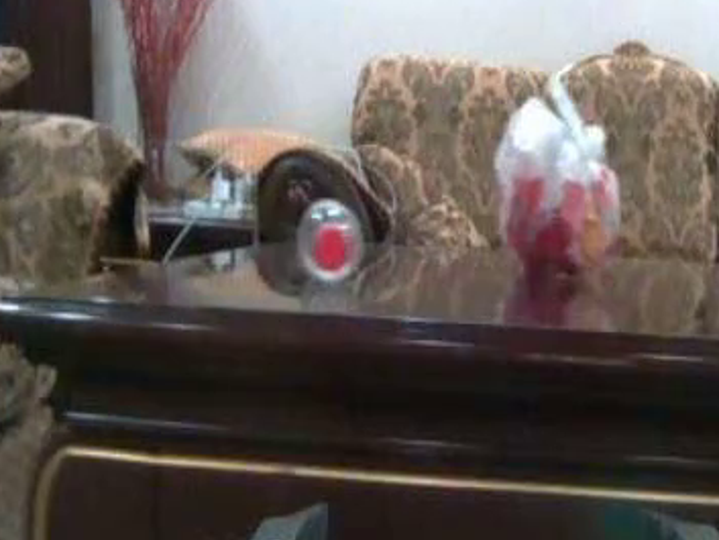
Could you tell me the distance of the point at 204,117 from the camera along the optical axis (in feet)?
9.056

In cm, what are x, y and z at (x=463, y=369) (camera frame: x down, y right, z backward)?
(5.7, 8.1, -50.3)

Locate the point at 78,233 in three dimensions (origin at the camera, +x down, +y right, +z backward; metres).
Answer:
(-0.050, -0.516, -1.315)

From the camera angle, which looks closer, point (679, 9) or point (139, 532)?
point (139, 532)

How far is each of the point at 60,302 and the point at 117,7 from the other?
98.70 inches

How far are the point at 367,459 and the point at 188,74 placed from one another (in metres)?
2.423

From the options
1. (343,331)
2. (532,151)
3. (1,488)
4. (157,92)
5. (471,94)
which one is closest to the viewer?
(343,331)

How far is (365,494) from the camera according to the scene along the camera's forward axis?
1.812 ft

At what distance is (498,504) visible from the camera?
1.740 feet

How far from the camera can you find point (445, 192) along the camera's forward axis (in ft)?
7.289

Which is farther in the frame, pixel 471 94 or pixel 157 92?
pixel 157 92

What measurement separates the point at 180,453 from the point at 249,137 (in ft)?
5.842

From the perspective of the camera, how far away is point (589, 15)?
7.999ft

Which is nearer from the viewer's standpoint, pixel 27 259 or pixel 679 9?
pixel 27 259

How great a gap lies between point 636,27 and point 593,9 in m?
0.170

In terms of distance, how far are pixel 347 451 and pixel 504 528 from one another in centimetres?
14.0

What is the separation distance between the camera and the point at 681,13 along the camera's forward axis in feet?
7.766

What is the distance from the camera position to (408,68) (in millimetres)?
2307

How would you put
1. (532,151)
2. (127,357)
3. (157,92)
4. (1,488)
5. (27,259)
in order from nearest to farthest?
(127,357) < (532,151) < (1,488) < (27,259) < (157,92)

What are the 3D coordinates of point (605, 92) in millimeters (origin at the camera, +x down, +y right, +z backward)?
(-456, 842, -2178)

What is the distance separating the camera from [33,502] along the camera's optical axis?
612 mm

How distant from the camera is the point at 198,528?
58.6 centimetres

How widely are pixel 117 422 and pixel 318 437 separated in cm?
17.6
